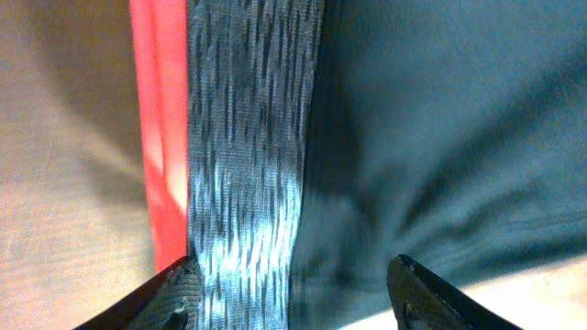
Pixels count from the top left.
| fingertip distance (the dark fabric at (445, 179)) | 8.4 cm |
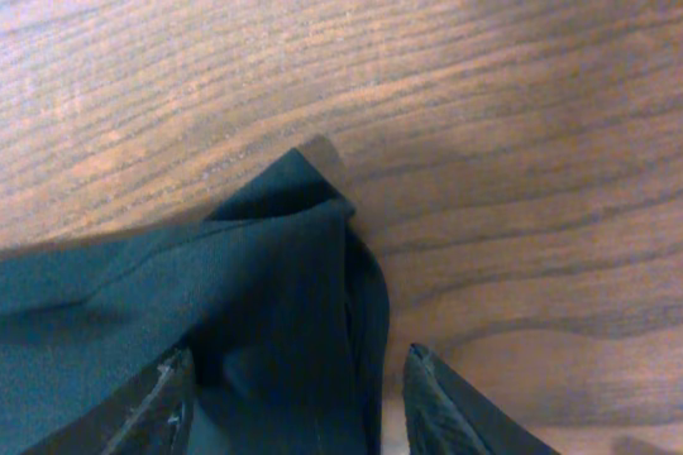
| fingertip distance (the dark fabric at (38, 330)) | 11.0 cm |
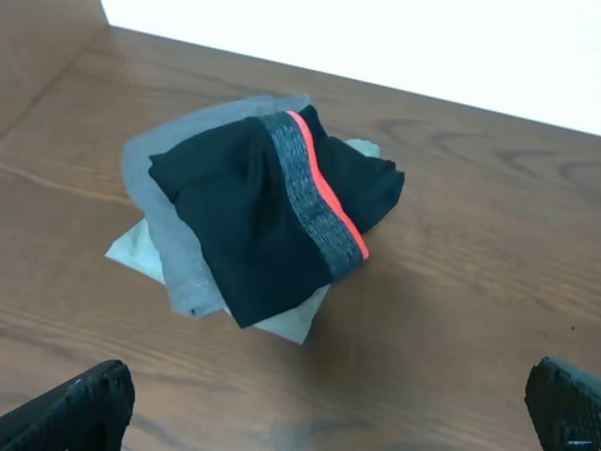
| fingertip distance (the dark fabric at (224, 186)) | 32.9 cm |
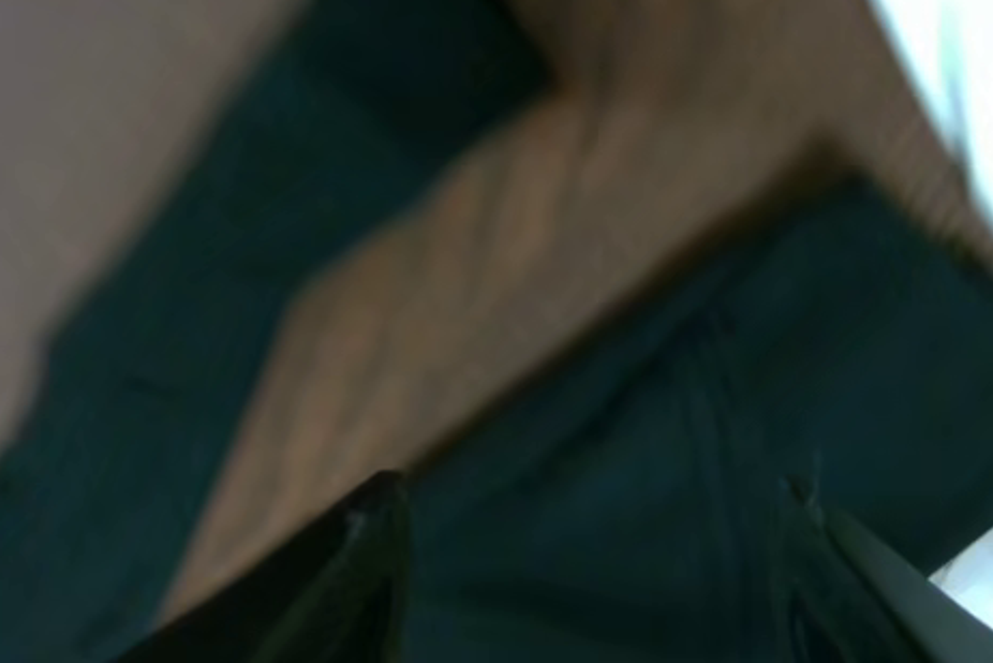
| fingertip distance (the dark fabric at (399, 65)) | 18.3 cm |
